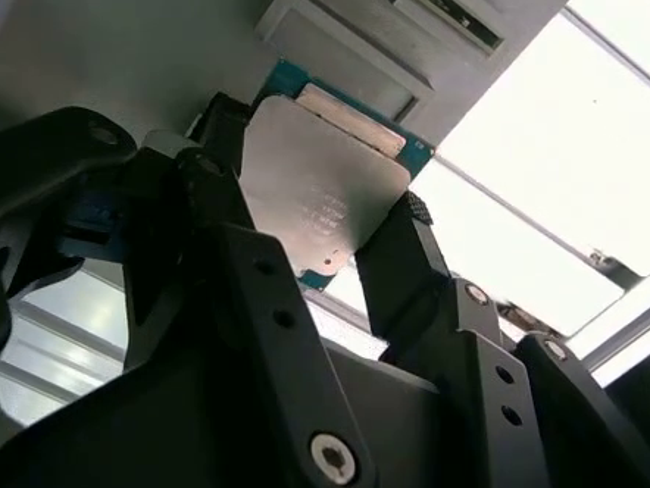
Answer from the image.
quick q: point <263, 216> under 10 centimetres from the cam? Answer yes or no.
No
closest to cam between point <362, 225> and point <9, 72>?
Point <362, 225>
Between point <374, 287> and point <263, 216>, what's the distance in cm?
3 centimetres
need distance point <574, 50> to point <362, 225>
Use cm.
10 centimetres
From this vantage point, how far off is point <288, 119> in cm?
14 centimetres
